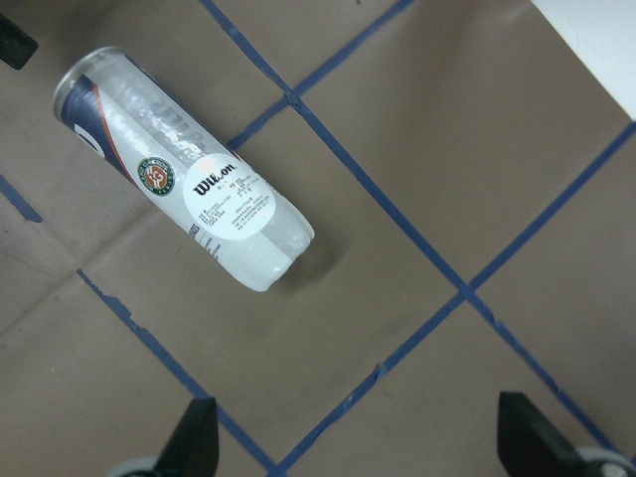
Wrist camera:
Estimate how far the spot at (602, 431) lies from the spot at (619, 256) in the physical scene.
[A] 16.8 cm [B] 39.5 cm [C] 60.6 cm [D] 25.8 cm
A
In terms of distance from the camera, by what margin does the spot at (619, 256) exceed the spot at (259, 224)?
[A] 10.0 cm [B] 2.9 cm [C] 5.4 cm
A
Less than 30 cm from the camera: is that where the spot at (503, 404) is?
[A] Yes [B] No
A
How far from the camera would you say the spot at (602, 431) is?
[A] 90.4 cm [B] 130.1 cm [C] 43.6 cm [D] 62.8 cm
C
